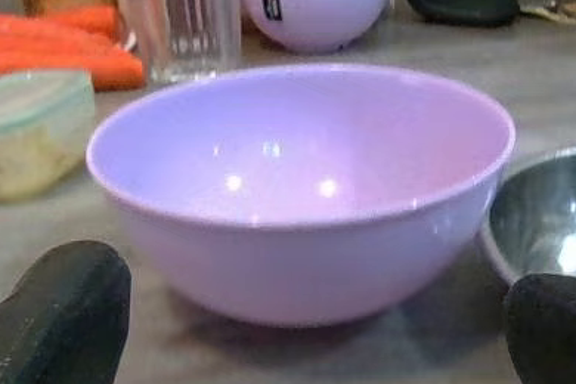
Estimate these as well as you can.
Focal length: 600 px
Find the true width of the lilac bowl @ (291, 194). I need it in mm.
about 112 mm
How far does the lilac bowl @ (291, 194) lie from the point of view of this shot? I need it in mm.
about 253 mm
